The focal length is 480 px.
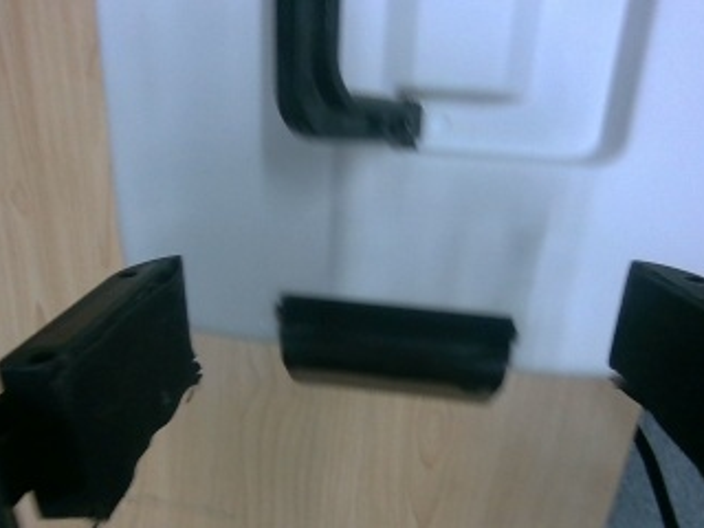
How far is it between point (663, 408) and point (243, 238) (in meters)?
0.12

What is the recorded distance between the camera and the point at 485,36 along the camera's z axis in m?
0.12

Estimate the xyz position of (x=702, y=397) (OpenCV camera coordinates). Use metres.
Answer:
(0.057, 0.022, 0.076)

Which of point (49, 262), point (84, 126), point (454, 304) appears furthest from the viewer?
point (49, 262)

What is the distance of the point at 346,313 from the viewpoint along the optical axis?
145mm

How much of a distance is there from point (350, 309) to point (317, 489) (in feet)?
0.83

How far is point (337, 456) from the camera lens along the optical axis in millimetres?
335

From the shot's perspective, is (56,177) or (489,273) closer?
(489,273)

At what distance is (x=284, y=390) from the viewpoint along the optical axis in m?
0.33

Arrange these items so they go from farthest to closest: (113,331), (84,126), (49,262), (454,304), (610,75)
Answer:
(49,262)
(84,126)
(454,304)
(610,75)
(113,331)

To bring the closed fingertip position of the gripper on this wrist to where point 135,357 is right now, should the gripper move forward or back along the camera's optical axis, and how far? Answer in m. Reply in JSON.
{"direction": "back", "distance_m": 0.037}

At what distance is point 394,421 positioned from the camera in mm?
320

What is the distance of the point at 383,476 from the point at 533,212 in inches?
10.26

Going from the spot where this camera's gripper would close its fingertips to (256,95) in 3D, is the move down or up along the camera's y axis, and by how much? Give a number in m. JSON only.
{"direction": "up", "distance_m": 0.054}

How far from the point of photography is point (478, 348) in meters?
0.14

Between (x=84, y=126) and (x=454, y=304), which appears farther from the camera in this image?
(x=84, y=126)

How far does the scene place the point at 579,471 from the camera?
1.023 feet

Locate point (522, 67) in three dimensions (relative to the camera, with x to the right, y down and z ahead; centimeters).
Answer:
(4.5, -5.1, 12.4)

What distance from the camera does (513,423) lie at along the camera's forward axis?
0.31m

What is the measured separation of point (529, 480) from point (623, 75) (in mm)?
282

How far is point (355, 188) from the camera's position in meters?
0.14

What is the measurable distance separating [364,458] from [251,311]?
21.9 cm

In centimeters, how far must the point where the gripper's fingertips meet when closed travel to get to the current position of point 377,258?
3.2

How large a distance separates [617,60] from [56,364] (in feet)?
0.45

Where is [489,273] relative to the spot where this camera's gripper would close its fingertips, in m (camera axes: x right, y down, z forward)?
(0.030, -0.005, 0.027)

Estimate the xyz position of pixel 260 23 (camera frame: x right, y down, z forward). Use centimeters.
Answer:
(-2.4, -6.4, 12.6)
